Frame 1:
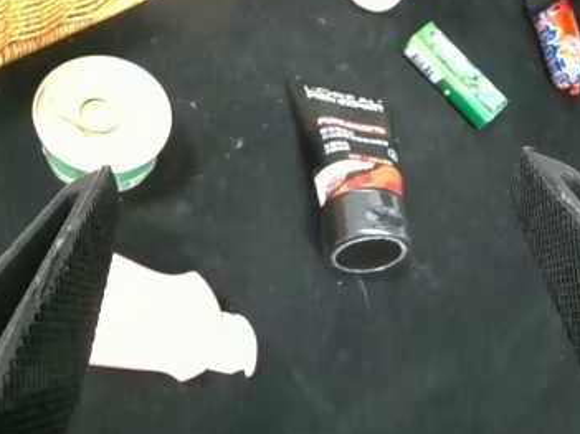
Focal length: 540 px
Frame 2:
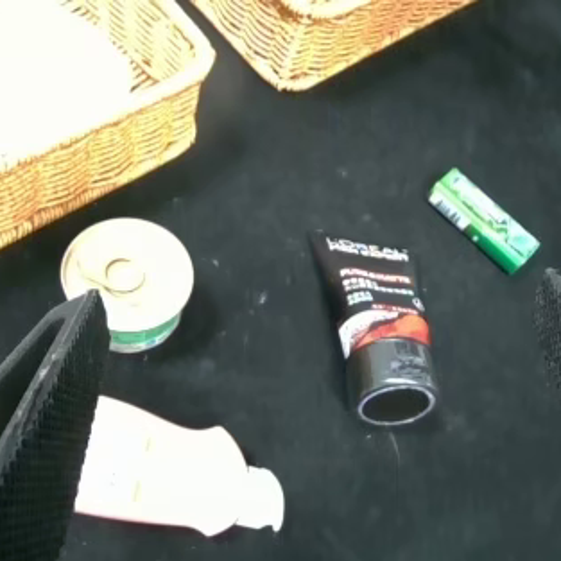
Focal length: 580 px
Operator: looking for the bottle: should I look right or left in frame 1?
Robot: Left
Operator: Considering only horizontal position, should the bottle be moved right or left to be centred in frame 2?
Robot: Right
